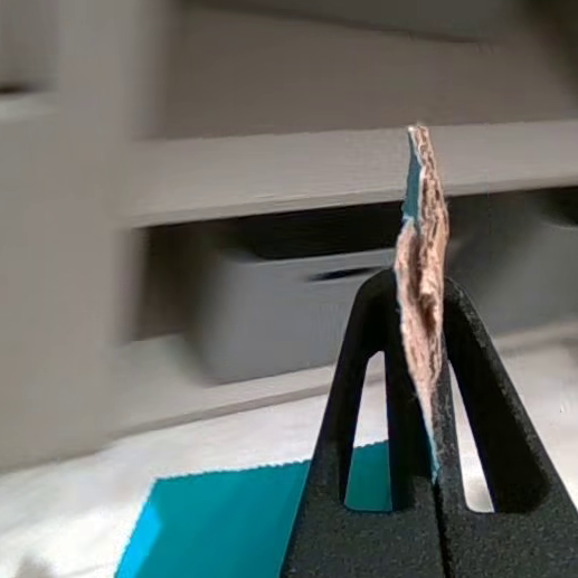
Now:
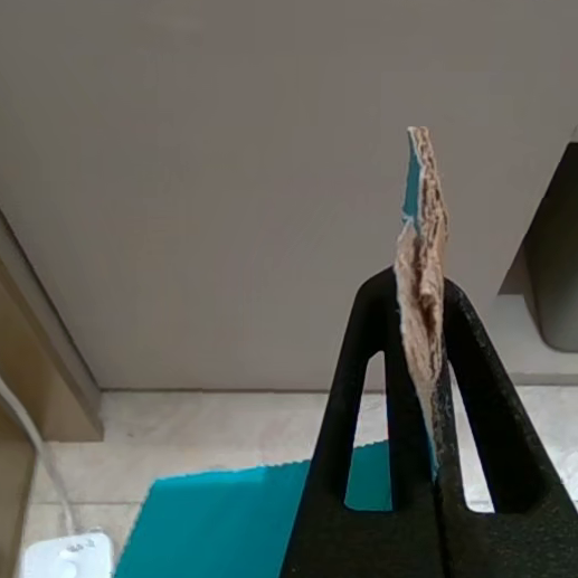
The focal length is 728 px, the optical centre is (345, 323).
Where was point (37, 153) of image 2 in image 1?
out of view
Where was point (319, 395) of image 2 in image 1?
out of view
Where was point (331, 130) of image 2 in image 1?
out of view
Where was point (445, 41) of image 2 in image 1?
out of view
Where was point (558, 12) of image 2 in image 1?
[59, 129]
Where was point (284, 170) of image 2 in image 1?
out of view
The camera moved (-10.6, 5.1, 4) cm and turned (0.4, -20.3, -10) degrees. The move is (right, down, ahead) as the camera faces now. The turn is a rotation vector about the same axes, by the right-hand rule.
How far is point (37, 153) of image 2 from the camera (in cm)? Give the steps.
In image 1: out of view, so can't triangulate
Depth: about 47.2 cm
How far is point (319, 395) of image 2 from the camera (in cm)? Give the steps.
In image 1: out of view, so can't triangulate
Depth: about 85.6 cm
